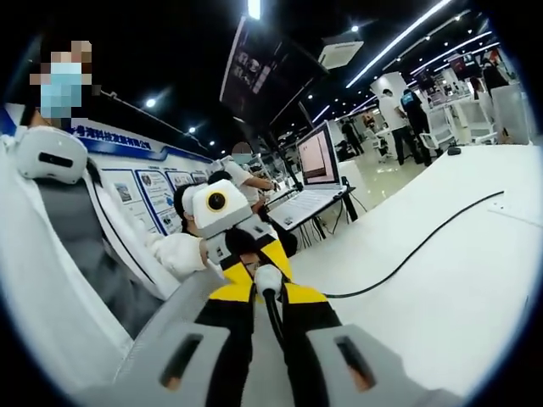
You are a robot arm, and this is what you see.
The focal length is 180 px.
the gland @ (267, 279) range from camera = 118 mm
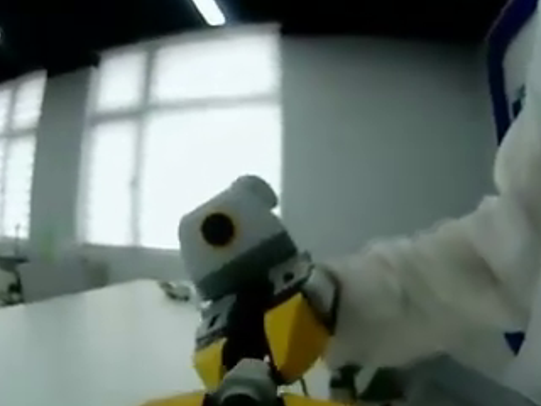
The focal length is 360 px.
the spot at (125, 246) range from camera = 2597 mm
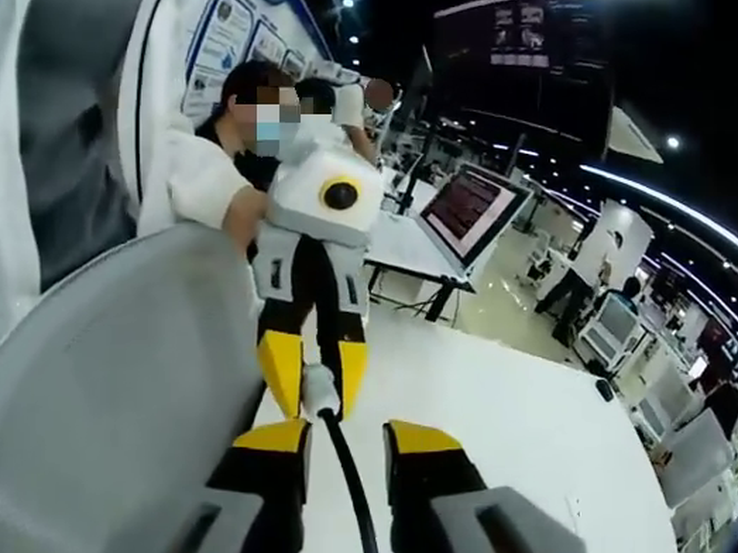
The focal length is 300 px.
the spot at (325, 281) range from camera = 210 mm
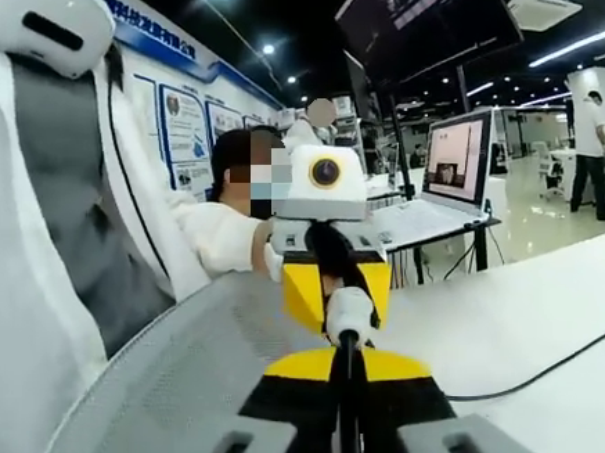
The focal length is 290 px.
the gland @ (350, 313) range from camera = 147 mm
